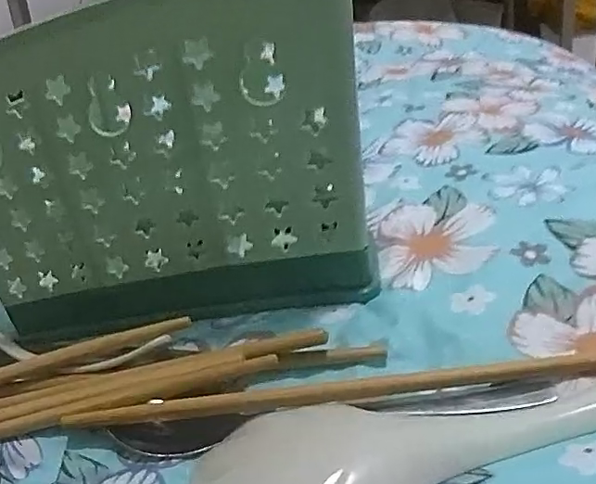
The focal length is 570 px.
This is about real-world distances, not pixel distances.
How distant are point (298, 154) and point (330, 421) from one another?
3.72 inches

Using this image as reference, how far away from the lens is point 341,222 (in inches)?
8.74

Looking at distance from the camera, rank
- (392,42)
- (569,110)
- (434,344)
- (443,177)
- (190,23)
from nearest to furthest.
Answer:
(190,23), (434,344), (443,177), (569,110), (392,42)

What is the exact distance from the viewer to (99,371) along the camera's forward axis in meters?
0.214

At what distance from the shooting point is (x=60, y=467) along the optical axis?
0.596ft

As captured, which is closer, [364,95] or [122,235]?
[122,235]

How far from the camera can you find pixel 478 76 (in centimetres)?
44.6

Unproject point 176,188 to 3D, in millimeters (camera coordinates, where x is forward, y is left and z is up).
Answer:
(215, 46, 22)

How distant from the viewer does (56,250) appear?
0.754ft

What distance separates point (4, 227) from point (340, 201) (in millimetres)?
143

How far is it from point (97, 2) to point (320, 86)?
3.27 inches

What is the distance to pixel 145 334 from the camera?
213mm

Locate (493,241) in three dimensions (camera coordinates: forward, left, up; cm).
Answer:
(24.9, -8.8, 0.2)

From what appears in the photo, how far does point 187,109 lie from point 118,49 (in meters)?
0.034

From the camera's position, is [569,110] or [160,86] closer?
[160,86]

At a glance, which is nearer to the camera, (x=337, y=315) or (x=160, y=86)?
(x=160, y=86)

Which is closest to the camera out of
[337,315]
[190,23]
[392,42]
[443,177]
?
[190,23]

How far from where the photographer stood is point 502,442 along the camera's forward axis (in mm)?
157

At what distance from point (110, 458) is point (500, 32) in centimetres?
53.8

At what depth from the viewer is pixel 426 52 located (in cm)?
51.3

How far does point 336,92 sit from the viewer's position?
0.193 metres

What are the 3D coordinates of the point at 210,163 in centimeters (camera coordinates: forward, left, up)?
(20.9, 3.2, 3.0)

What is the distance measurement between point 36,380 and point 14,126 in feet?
0.335
